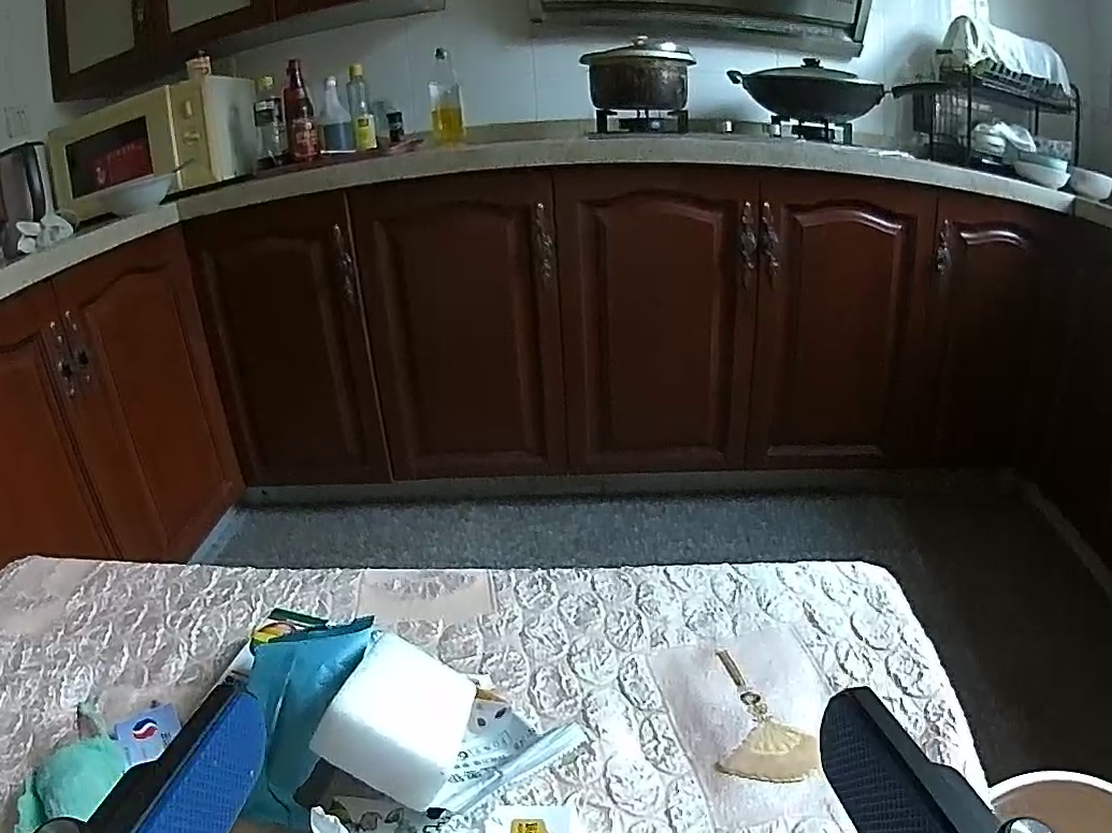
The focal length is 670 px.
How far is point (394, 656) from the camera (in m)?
0.312
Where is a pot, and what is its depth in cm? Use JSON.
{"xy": [643, 76], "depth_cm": 116.5}
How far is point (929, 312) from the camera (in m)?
1.222
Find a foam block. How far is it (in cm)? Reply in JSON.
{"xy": [392, 730], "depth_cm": 25.9}
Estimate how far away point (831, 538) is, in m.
1.362
